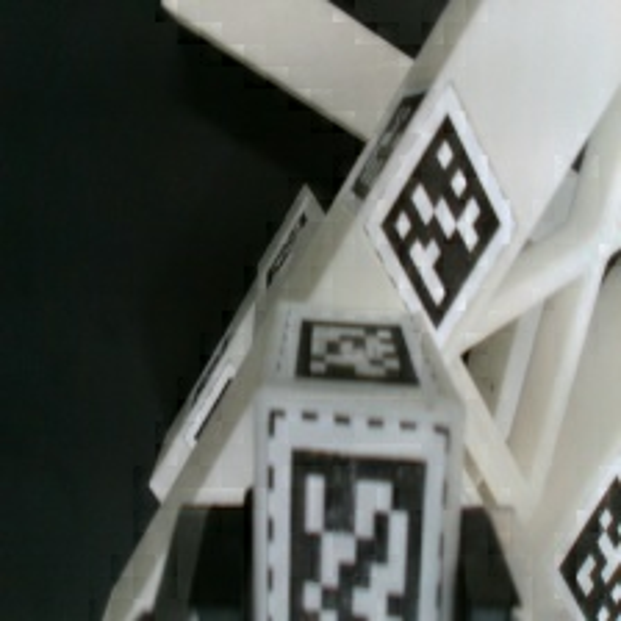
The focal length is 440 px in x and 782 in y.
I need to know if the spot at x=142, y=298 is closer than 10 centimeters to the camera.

nope

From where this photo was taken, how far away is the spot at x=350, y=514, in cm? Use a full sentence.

The spot at x=350, y=514 sits 6.3 centimeters from the camera.

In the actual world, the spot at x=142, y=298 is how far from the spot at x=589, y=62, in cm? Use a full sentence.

The 3D distance between the spot at x=142, y=298 and the spot at x=589, y=62 comes to 16.8 centimeters.

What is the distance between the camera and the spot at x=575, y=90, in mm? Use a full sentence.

The distance between the lens and the spot at x=575, y=90 is 95 millimeters.

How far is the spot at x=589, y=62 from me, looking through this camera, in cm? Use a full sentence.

The z-distance from the camera to the spot at x=589, y=62 is 9.4 centimeters.

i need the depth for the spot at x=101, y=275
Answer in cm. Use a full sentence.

From the viewpoint of this photo, the spot at x=101, y=275 is 18.9 centimeters away.

